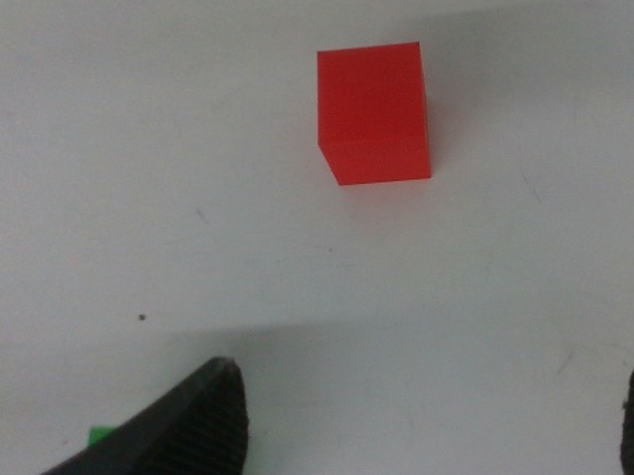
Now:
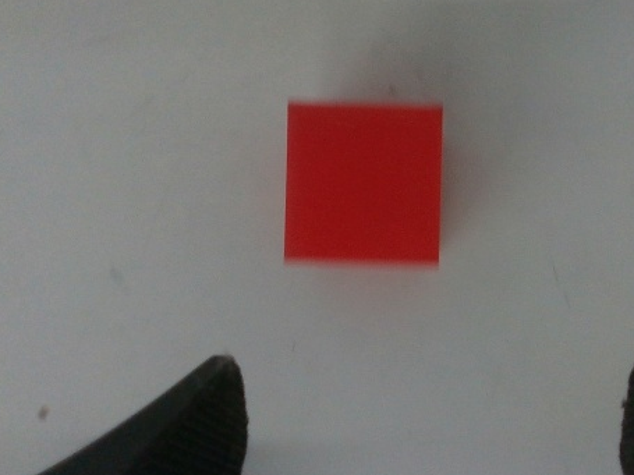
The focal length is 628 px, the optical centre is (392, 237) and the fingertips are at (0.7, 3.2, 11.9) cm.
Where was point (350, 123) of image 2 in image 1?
[358, 59]
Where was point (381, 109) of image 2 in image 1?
[378, 47]
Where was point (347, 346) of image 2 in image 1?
[369, 244]
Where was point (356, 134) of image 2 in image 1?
[362, 65]
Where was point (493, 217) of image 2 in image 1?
[472, 144]
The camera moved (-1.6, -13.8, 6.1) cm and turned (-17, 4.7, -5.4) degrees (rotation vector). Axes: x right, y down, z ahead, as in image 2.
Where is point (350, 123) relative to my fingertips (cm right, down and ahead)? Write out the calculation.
Match in image 1: (358, 59)
Lens distortion: small
With the camera's turn undone = (358, 59) rotated by (17, -4.7, 5.4) degrees = (326, -176)
Disparity in y = -176 - 123 = -299 px
Pixels from centre = -176 - 237 = -413 px
Depth = (focal length * move down - pixels from centre * move ahead) / disparity = (628 * (-13.8) - (-413) * 6.1) / (-299) = (-8666.4 - (-2519.3)) / (-299) = -6147.1 / (-299) = 20.6 cm
Right of the camera = (x - centre x) * depth / focal length = (350 - 392) * 20.6 / 628 = -1.4 cm
Down from the camera = (y - centre y) * depth / focal length = (123 - 237) * 20.6 / 628 = -3.7 cm
Offset = (right, down, depth) - fingertips = (-1.4, -3.7, 20.6) - (0.7, 3.2, 11.9) = (-2.1, -6.9, 8.7) cm
Is that point where the fingertips would close? no
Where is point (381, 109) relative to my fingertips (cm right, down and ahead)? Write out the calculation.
Match in image 1: (378, 47)
Lens distortion: small
With the camera's turn undone = (378, 47) rotated by (17, -4.7, 5.4) degrees = (350, -188)
Disparity in y = -188 - 109 = -297 px
Pixels from centre = -188 - 237 = -425 px
Depth = (focal length * move down - pixels from centre * move ahead) / disparity = (628 * (-13.8) - (-425) * 6.1) / (-297) = (-8666.4 - (-2592.5)) / (-297) = -6073.9 / (-297) = 20.5 cm
Right of the camera = (x - centre x) * depth / focal length = (381 - 392) * 20.5 / 628 = -0.4 cm
Down from the camera = (y - centre y) * depth / focal length = (109 - 237) * 20.5 / 628 = -4.2 cm
Offset = (right, down, depth) - fingertips = (-0.4, -4.2, 20.5) - (0.7, 3.2, 11.9) = (-1.1, -7.4, 8.6) cm
Is that point where the fingertips would close? no
